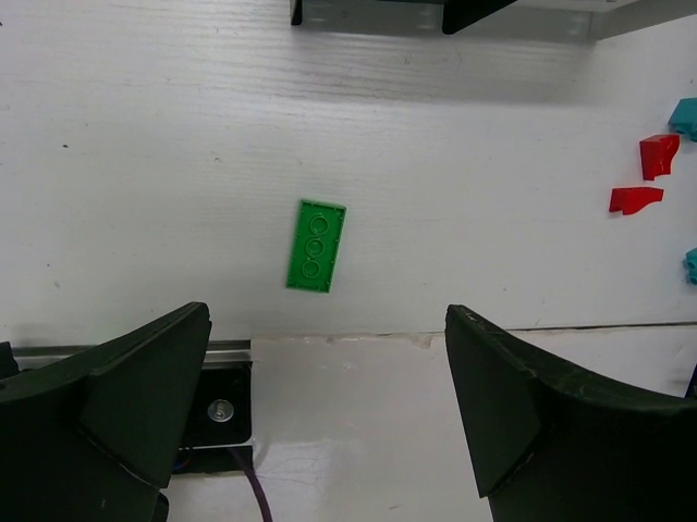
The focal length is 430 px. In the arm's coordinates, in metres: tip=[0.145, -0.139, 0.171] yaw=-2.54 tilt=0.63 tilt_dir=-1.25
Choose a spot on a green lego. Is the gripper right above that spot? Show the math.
Green lego: at (320, 220)
Spot straight below the gripper: (288, 225)
Error right in the image: about 0.022 m
Error up in the image: about 0.004 m
Image right, in the arm's axes = (cos(yaw), sin(yaw)) = (cos(-2.54), sin(-2.54)) = (-0.824, -0.566)
Image up, in the arm's axes = (-sin(yaw), cos(yaw)) = (0.566, -0.824)
Move = error right * image right + error up * image up = 0.022 * (-0.824, -0.566) + 0.004 * (0.566, -0.824) = (-0.016, -0.016) m
Target = tip + move = (0.145, -0.139) + (-0.016, -0.016) = (0.129, -0.155) m
Distance to move = sqrt((-0.016)^2 + (-0.016)^2) = 0.023 m
Lined up (within 0.02 m)? 0.023 >= 0.02, so no
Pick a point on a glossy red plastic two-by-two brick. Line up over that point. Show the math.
Glossy red plastic two-by-two brick: at (659, 149)
Spot straight below the gripper: (288, 225)
Error right in the image: about 0.277 m
Error up in the image: about 0.054 m
Image right, in the arm's axes = (cos(yaw), sin(yaw)) = (cos(-2.54), sin(-2.54)) = (-0.824, -0.566)
Image up, in the arm's axes = (-sin(yaw), cos(yaw)) = (0.566, -0.824)
Move = error right * image right + error up * image up = 0.277 * (-0.824, -0.566) + 0.054 * (0.566, -0.824) = (-0.198, -0.201) m
Target = tip + move = (0.145, -0.139) + (-0.198, -0.201) = (-0.053, -0.340) m
Distance to move = sqrt((-0.198)^2 + (-0.201)^2) = 0.282 m
Lined up to begin with (within 0.02 m)? 0.282 >= 0.02, so no
